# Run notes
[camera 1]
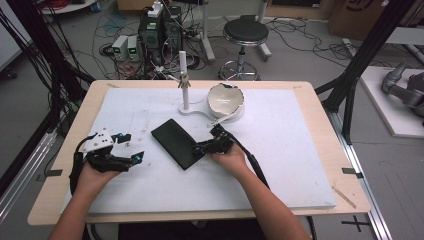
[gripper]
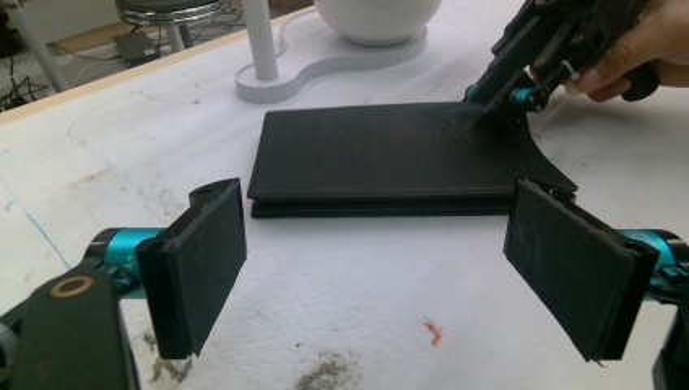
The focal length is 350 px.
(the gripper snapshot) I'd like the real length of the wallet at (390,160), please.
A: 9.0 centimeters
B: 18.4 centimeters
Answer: B: 18.4 centimeters
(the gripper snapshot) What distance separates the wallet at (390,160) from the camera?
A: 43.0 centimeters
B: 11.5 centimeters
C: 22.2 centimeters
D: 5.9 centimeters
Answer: C: 22.2 centimeters
